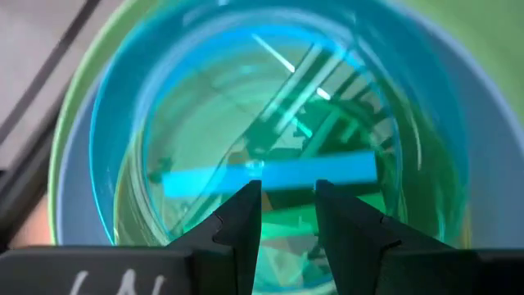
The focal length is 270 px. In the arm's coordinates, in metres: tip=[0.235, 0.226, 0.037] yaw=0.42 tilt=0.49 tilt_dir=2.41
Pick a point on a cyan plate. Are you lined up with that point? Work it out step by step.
Cyan plate: pixel (278, 147)
Where the gripper would land: (291, 195)
Gap right in the picture ≈ -0.005 m
Gap up in the picture ≈ 0.022 m
Picture right, in the arm's axes = (cos(yaw), sin(yaw)) = (cos(0.42), sin(0.42)) = (0.913, 0.408)
Picture up, in the arm's axes = (-sin(yaw), cos(yaw)) = (-0.408, 0.913)
Move = gap right × picture right + gap up × picture up = -0.005 × (0.913, 0.408) + 0.022 × (-0.408, 0.913) = (-0.014, 0.018) m
Goal = tip + move = (0.235, 0.226) + (-0.014, 0.018) = (0.221, 0.244) m
Distance to move = √((-0.014)² + 0.018²) = 0.023 m
Lined up (within 0.02 m)? 0.023 ≥ 0.02, so no
